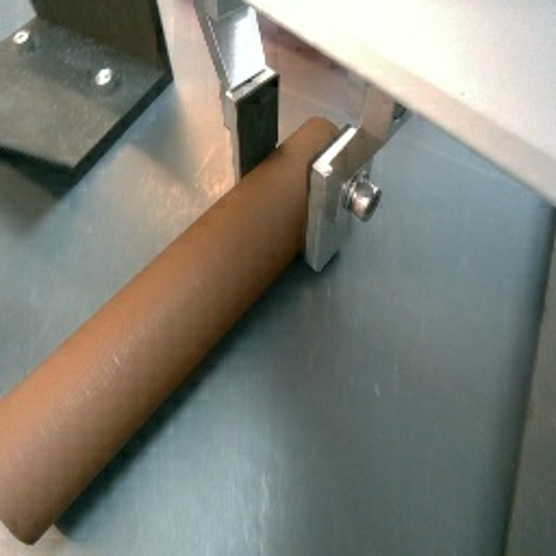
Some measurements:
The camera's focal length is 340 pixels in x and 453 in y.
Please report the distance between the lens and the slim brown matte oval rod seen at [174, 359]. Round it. Approximately 0.11 m.
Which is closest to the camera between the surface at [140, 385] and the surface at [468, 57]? The surface at [468, 57], it seems.
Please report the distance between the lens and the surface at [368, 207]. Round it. Approximately 0.11 m.
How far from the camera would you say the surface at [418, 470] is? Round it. About 0.11 m from the camera.
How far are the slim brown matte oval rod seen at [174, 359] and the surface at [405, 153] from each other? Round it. I'd say 0.14 m.
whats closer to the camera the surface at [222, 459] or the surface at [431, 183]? The surface at [222, 459] is in front.
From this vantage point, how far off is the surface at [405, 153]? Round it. 0.17 m, roughly.
